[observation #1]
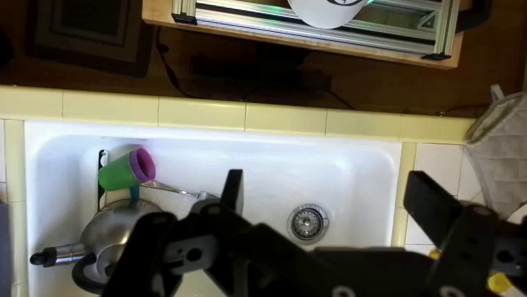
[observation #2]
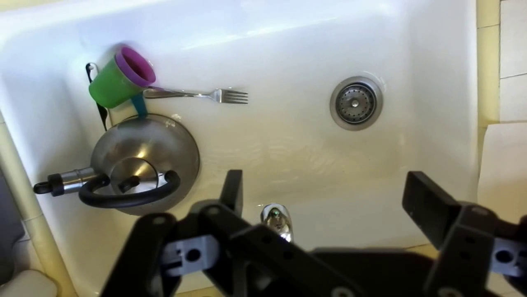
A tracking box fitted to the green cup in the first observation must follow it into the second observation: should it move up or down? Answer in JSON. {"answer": "up"}
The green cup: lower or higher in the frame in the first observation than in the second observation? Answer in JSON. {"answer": "lower"}
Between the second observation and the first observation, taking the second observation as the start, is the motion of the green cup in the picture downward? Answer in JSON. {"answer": "yes"}
